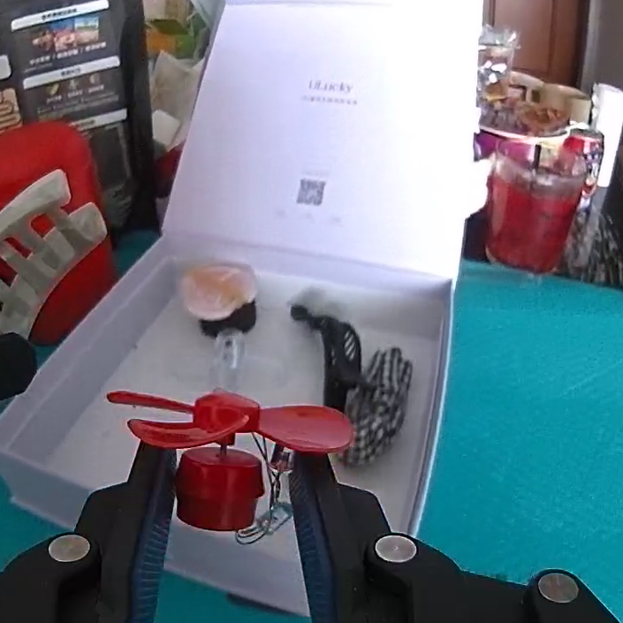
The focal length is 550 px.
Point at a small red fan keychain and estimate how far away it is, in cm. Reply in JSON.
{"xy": [216, 481], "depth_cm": 10.4}
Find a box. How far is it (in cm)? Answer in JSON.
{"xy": [339, 71], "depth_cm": 39.3}
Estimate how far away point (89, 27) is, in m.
0.419
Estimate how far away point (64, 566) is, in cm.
7.2
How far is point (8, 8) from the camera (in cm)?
38.9
